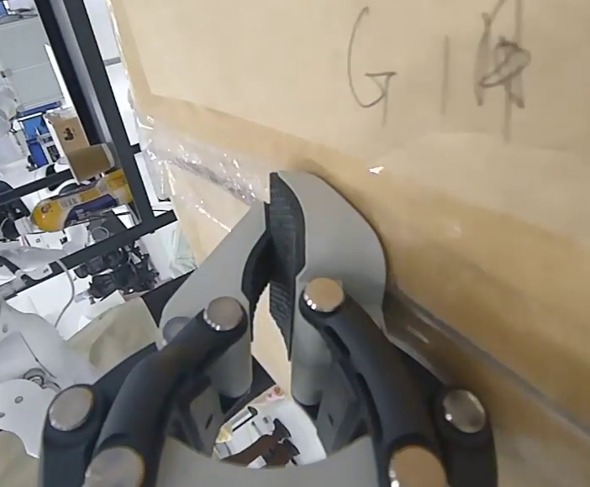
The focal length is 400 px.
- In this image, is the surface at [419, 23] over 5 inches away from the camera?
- No
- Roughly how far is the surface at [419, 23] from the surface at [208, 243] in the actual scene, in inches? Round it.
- 7 inches
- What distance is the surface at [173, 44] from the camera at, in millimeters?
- 142 millimeters
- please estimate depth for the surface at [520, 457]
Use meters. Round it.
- 0.09 meters
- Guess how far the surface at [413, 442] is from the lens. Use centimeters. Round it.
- 7 centimeters
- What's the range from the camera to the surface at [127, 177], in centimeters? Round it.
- 69 centimeters
